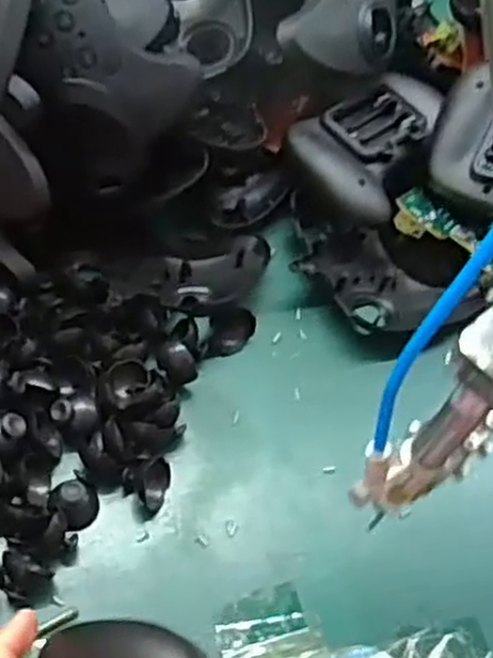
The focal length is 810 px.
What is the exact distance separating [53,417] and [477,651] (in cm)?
24.3

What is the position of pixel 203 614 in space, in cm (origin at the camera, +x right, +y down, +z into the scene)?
(-2.1, 14.0, 37.9)

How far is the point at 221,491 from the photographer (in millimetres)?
422

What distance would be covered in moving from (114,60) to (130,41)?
0.092 ft

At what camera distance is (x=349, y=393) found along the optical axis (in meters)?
0.476

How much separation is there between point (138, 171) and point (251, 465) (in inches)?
6.71

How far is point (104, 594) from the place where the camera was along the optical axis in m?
0.375

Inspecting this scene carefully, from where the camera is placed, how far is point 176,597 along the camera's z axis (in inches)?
15.01

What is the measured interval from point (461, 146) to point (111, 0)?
0.226 m

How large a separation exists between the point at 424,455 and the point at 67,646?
0.471 ft

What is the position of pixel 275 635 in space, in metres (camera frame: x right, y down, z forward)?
(0.015, 0.150, 0.381)

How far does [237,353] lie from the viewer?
0.476m

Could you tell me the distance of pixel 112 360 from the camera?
1.442 feet

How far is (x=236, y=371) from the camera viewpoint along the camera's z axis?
469mm

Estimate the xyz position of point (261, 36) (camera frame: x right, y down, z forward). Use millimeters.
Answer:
(6, -164, 511)

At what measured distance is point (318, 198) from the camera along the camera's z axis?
1.741 ft

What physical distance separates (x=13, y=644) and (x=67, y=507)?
115 mm

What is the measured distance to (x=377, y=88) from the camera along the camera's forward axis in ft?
1.833
